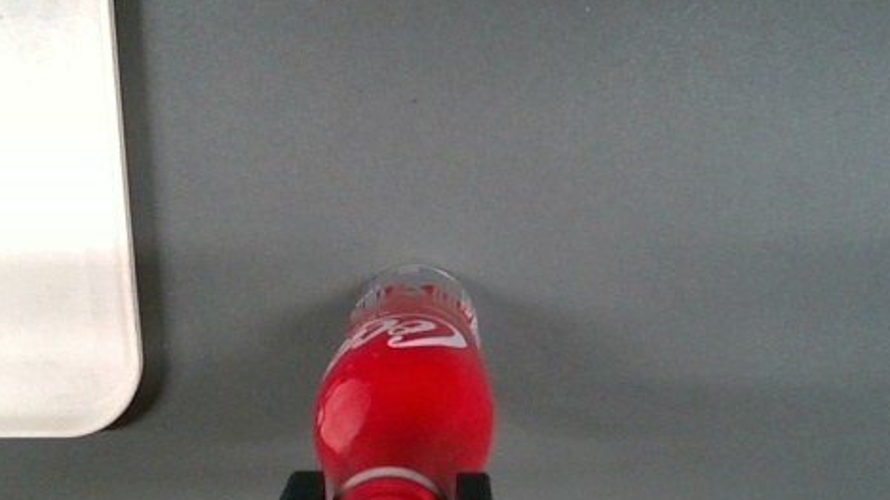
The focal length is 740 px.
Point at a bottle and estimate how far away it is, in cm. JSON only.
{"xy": [406, 400], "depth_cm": 18.0}
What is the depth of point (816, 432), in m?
0.323
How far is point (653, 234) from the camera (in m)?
0.308
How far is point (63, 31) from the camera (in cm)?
29.1
